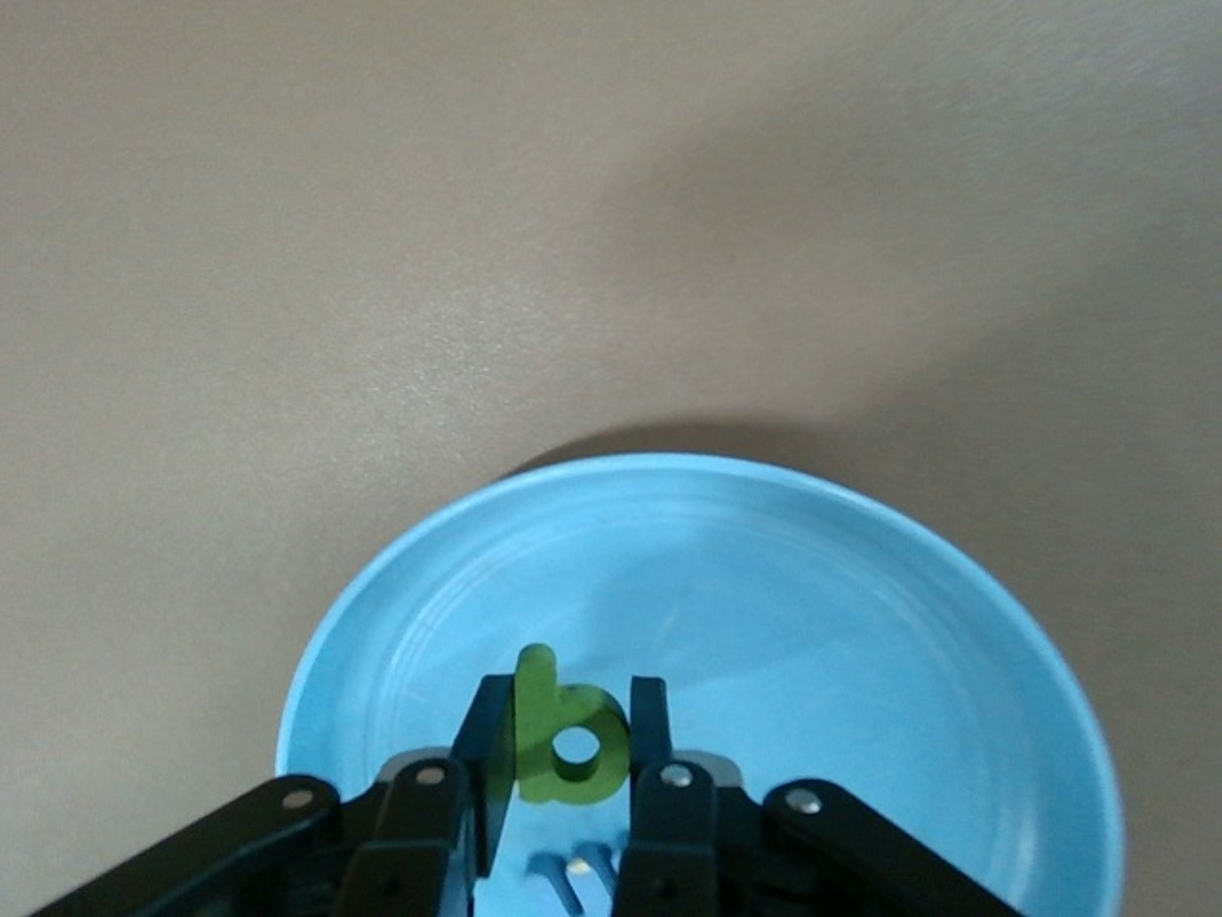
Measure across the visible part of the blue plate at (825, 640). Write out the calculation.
Actual size ≈ 16.6 cm
Edges: (343, 594), (1096, 725)
Size in the image = √((1096 - 343)² + (725 - 594)²) = 764 px
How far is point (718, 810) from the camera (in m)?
0.115
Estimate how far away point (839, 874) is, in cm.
9.5
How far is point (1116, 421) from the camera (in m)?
0.166
